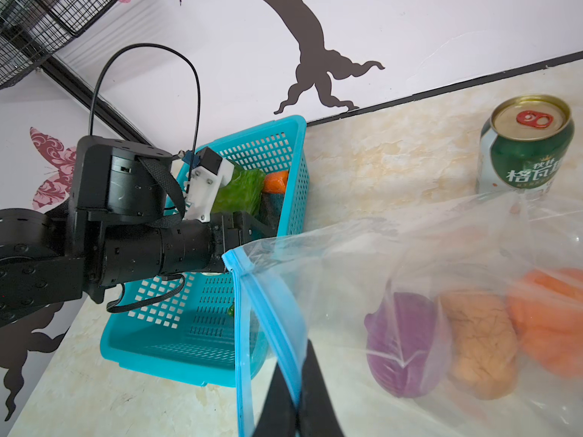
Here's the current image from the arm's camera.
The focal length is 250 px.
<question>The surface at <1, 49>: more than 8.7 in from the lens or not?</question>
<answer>Yes</answer>
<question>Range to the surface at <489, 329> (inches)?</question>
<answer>9.0 in, roughly.</answer>
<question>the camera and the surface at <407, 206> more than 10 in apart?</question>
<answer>Yes</answer>
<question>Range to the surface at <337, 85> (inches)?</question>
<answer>20.0 in or so.</answer>
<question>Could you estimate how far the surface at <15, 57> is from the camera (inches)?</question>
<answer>20.9 in from the camera.</answer>
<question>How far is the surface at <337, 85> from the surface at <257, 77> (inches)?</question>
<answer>It's about 6.7 in.</answer>
